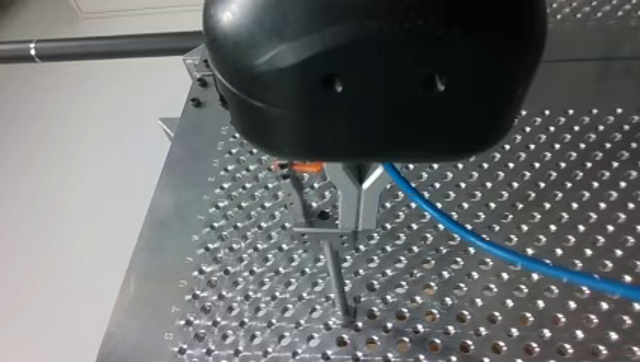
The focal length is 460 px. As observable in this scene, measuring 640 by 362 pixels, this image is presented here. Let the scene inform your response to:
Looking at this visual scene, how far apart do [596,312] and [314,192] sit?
219 millimetres

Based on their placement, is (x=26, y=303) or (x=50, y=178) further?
(x=50, y=178)

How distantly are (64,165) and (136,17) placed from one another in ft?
2.349

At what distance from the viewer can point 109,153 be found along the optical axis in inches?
58.34

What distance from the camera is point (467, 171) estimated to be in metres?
0.379

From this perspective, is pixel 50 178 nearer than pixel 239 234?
No

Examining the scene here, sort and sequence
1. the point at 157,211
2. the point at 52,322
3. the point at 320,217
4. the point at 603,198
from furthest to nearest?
1. the point at 52,322
2. the point at 157,211
3. the point at 603,198
4. the point at 320,217

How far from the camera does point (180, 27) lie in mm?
1757

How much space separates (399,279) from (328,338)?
6.6 centimetres

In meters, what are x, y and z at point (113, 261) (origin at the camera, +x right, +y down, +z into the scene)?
(-0.570, 0.180, 1.243)

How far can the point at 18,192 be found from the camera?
4.692 ft

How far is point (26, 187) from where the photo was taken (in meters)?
1.438

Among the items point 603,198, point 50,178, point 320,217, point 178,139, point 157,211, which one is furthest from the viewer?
point 50,178

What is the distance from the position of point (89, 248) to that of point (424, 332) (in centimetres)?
121.2

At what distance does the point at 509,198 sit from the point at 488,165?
0.116 ft

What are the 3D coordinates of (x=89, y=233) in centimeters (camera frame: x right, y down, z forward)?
(-66.9, 10.8, 130.9)

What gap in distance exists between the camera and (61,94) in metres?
1.680

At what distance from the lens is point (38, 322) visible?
1167 mm

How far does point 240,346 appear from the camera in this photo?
315 mm

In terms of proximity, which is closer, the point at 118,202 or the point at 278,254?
the point at 278,254

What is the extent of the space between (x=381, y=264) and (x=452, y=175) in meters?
0.101

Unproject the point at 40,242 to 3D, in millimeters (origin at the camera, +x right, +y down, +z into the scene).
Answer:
(-813, 134, 1312)

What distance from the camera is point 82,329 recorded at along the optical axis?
1.141m
